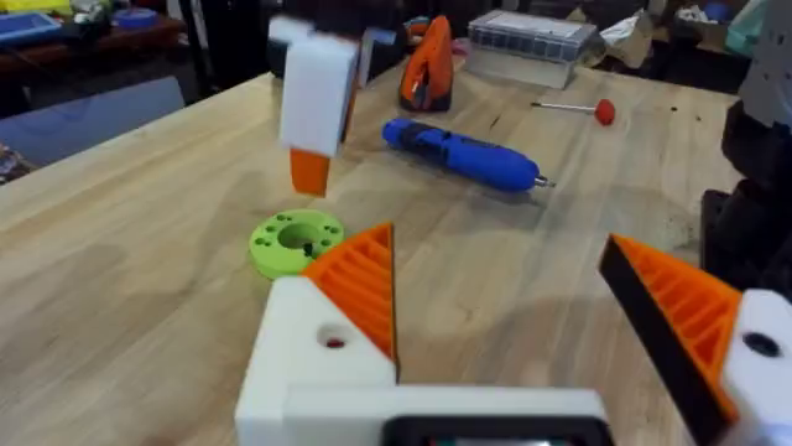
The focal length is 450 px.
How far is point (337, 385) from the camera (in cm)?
11.6
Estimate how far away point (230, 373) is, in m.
0.327
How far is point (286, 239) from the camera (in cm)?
43.4
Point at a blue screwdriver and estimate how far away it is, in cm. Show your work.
Position in the image: (479, 160)
Edges: (383, 128), (553, 185)
Size in pixels = √((553 - 383)² + (185 - 128)²) = 179 px
Real size ≈ 22.3 cm
Distance from the camera = focal length · real size / size in pixels = 450 · 22.3 / 179 = 56.1 cm
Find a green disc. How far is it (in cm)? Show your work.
Position in the image: (298, 234)
Edges: (256, 267), (325, 214)
Size in pixels = √((325 - 256)² + (267 - 214)²) = 87 px
Real size ≈ 8.5 cm
Distance from the camera = focal length · real size / size in pixels = 450 · 8.5 / 87 = 44.0 cm
